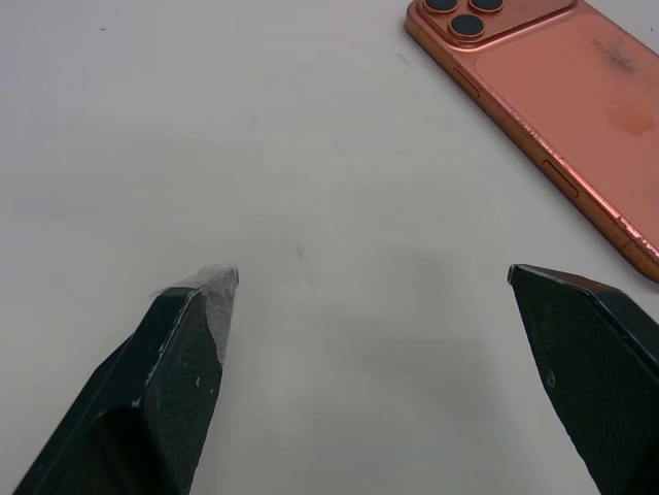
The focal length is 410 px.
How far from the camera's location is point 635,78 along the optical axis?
165 mm

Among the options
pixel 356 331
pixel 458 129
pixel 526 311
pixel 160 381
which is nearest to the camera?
pixel 160 381

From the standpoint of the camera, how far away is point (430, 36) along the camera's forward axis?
17.2cm

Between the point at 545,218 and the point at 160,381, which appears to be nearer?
the point at 160,381

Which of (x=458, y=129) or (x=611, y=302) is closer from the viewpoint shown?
(x=611, y=302)

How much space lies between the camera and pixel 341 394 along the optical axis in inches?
4.59

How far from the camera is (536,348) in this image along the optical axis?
0.294 ft

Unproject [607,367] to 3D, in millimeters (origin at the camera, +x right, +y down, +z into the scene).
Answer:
(46, 19, 66)

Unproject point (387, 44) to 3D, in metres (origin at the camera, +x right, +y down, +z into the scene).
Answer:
(0.029, -0.096, 0.188)

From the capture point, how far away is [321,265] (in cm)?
13.6

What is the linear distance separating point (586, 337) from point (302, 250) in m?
0.089

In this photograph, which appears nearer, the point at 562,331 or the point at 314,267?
the point at 562,331

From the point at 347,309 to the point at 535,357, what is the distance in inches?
2.20

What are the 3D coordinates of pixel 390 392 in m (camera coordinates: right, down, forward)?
(0.018, 0.040, 0.115)

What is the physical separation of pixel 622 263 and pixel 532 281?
0.071m

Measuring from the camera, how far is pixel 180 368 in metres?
0.066

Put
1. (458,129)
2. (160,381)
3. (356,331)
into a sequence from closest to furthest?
(160,381), (356,331), (458,129)

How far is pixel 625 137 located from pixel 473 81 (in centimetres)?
6.1

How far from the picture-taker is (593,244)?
0.460 ft

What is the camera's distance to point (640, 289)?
132 mm

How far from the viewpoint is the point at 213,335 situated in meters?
0.083

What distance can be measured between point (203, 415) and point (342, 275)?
0.225ft

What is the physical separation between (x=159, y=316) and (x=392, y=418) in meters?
0.073
